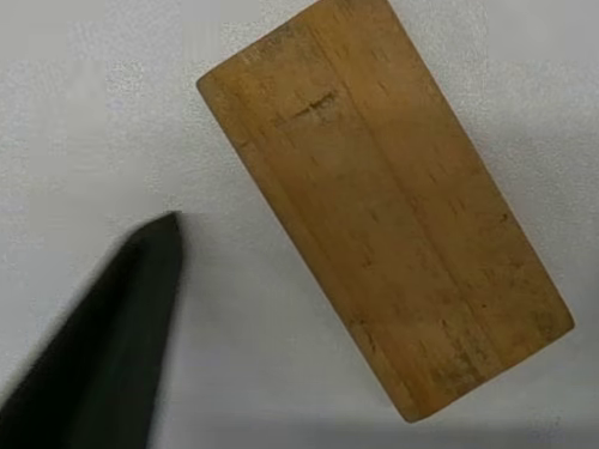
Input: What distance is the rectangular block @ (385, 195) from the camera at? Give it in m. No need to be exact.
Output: 0.13 m
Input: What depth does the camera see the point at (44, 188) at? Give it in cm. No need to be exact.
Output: 14 cm
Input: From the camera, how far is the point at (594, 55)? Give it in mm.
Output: 140 mm
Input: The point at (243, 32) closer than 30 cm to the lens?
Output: yes
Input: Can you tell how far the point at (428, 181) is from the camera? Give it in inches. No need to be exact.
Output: 5 in
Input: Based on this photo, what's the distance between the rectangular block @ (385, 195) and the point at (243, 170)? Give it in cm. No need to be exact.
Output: 3 cm
